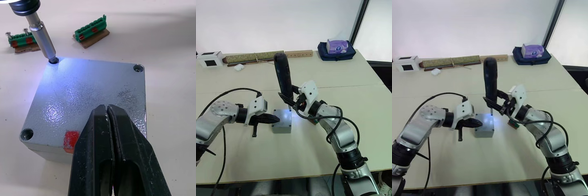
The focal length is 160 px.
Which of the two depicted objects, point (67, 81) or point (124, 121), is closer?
point (124, 121)

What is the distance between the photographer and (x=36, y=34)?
0.104 m

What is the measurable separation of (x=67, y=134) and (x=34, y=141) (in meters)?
0.021

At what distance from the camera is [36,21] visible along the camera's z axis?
96 mm

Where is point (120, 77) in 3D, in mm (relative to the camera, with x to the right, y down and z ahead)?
(16, -16, 121)

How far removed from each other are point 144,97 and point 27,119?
7.9 centimetres

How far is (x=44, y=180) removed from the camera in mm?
136

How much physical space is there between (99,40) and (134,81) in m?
0.126

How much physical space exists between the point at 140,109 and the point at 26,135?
75 mm

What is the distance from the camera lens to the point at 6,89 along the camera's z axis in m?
0.180

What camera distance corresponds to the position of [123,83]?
0.387 ft

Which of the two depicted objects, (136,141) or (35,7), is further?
(35,7)

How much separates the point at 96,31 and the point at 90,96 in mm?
130

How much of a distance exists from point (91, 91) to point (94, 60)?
2.9 centimetres

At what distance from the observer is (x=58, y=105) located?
4.19 inches

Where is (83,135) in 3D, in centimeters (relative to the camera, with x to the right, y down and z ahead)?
(-0.6, 1.7, 7.1)

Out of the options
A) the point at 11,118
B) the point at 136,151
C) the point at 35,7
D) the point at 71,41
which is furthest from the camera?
the point at 71,41

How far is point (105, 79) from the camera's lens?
119 mm

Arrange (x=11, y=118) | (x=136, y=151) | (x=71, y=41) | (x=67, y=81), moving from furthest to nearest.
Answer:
(x=71, y=41)
(x=11, y=118)
(x=67, y=81)
(x=136, y=151)

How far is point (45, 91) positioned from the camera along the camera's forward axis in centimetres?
11.2

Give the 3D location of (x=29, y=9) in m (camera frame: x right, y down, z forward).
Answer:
(-0.038, -0.049, 0.086)

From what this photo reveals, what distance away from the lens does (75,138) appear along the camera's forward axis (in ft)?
0.310

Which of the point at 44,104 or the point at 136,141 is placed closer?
the point at 136,141
